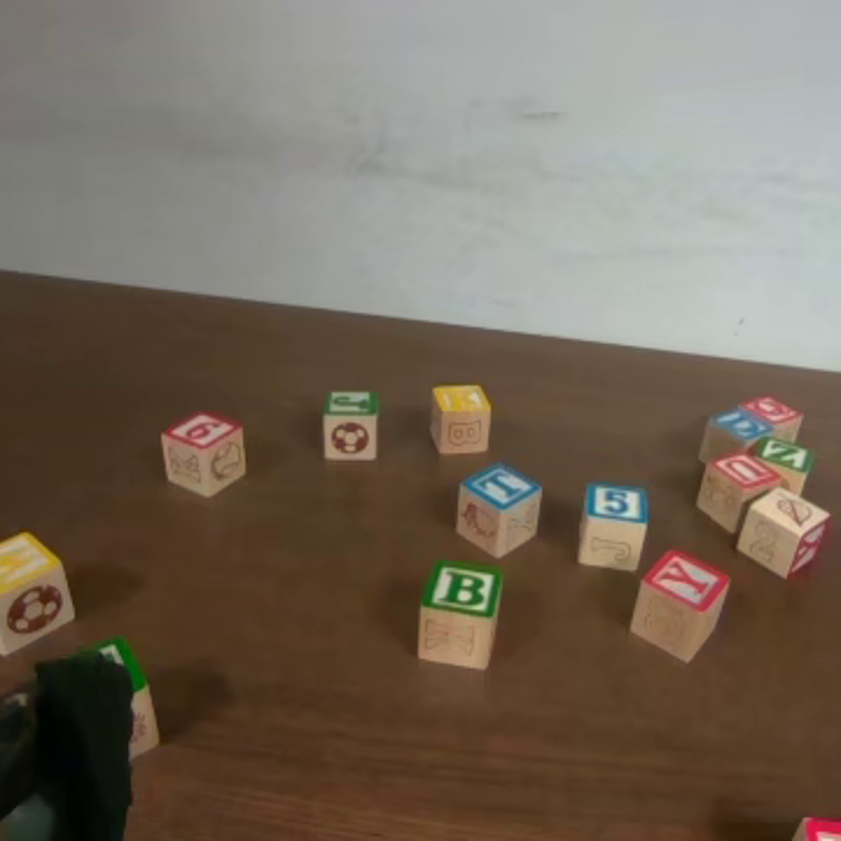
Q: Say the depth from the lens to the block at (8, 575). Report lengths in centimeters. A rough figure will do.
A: About 30 cm.
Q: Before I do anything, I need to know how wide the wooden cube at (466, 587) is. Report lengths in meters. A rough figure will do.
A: About 0.03 m.
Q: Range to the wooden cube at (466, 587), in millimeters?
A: About 315 mm.
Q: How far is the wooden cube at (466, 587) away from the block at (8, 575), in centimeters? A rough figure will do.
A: About 18 cm.
